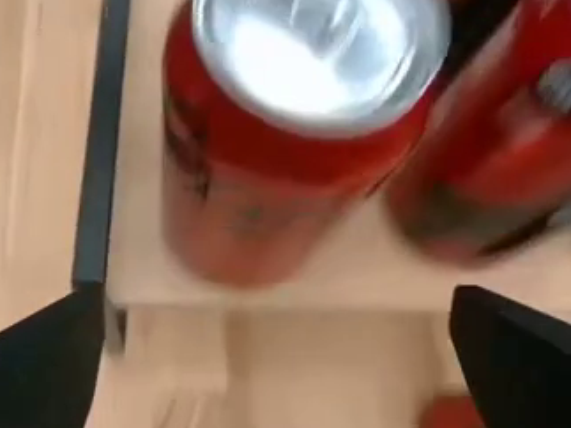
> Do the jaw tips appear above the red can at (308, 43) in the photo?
No
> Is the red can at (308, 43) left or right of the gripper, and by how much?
Right 0.3 inches
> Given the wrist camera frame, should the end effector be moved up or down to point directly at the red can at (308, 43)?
Up
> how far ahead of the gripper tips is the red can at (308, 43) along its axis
1.3 inches
